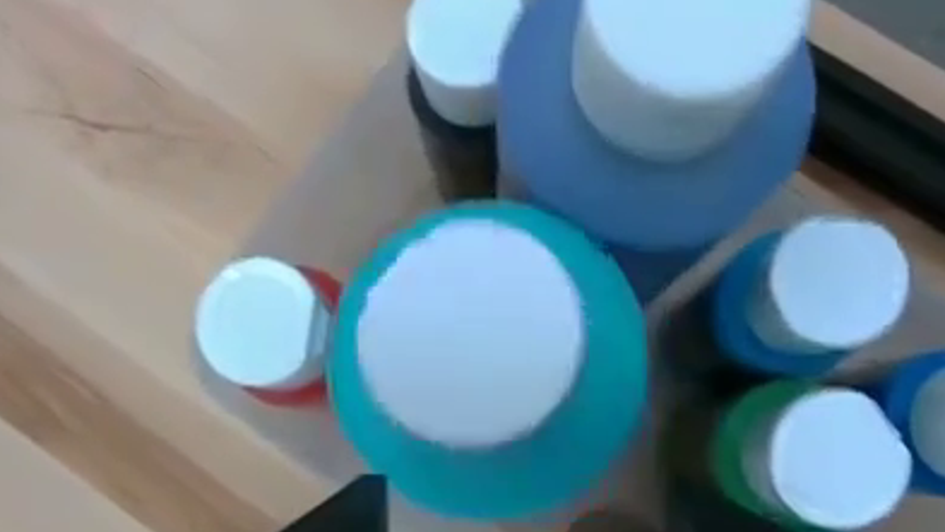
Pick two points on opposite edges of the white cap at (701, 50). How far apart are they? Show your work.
True span ≈ 2.6 cm
Opposite edges: (573, 50), (792, 50)
Apparent span = 792 − 573 = 219 px
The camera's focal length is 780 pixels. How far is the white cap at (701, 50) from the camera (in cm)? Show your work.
Depth = focal length × true span / apparent span = 780 × 2.6 / 219 = 9.3 cm
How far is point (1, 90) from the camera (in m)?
0.28
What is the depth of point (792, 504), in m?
0.15
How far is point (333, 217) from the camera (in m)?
0.27
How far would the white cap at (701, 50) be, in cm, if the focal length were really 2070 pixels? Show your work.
Depth = focal length × true span / apparent span = 2070 × 2.6 / 219 = 24.6 cm
